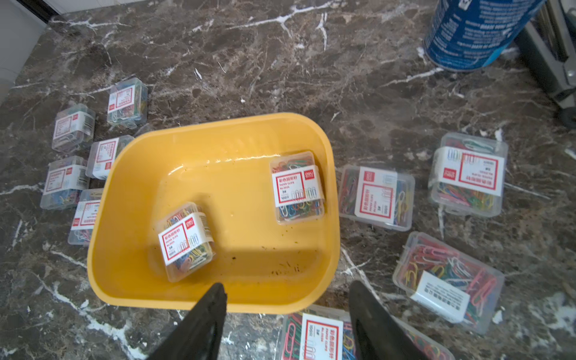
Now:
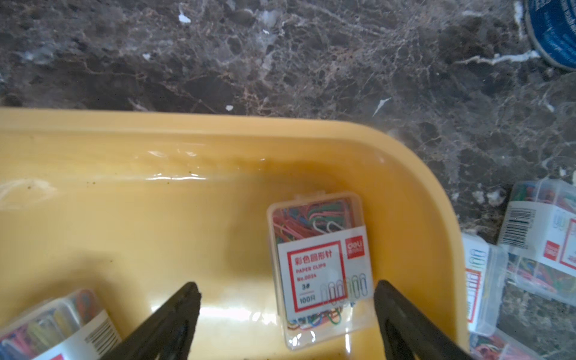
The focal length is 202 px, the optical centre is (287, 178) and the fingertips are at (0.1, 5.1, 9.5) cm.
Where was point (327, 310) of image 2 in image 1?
[295, 203]
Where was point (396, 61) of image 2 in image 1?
[342, 94]
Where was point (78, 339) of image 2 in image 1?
[196, 214]
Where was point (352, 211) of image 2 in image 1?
[309, 160]
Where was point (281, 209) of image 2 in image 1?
[276, 163]
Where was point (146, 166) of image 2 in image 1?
[224, 153]
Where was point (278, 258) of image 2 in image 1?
[272, 180]
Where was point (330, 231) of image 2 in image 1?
[297, 168]
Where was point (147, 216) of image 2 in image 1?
[224, 176]
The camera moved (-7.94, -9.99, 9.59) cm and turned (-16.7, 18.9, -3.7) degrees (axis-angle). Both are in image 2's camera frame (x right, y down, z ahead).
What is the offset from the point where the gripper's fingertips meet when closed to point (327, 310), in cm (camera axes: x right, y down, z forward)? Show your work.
Match in image 1: (295, 203)
Lens distortion: small
With the camera's turn undone = (295, 203) rotated by (16.7, -18.9, 3.7) degrees = (226, 141)
Disparity in y = 141 − 310 = -169 px
Pixels from centre = 141 − 178 = -37 px
Depth = (focal length × move down − pixels from centre × move ahead) / disparity = (202 × (-9.99) − (-37) × 9.59) / (-169) = (-2017.98 − (-354.83)) / (-169) = -1663.15 / (-169) = 9.8 cm
Right of the camera ≈ 2.0 cm
Down from the camera ≈ 6.0 cm
Offset = (right, down, depth) − fingertips = (2.0, 6.0, 9.8) − (0.1, 5.1, 9.5) = (1.9, 0.9, 0.3) cm
Between the fingers? yes
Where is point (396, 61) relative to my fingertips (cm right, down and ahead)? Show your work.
Match in image 1: (342, 94)
Lens distortion: small
With the camera's turn undone = (342, 94) rotated by (16.7, -18.9, 3.7) degrees = (285, 21)
Disparity in x = 285 − 396 = -111 px
Pixels from centre = 285 − 287 = -2 px
Depth = (focal length × move right − pixels from centre × move ahead) / disparity = (202 × (-7.94) − (-2) × 9.59) / (-111) = (-1603.88 − (-19.18)) / (-111) = -1584.7 / (-111) = 14.3 cm
Right of the camera ≈ 7.8 cm
Down from the camera ≈ -7.8 cm
Offset = (right, down, depth) − fingertips = (7.8, -7.8, 14.3) − (0.1, 5.1, 9.5) = (7.7, -12.9, 4.8) cm
Between the fingers? no
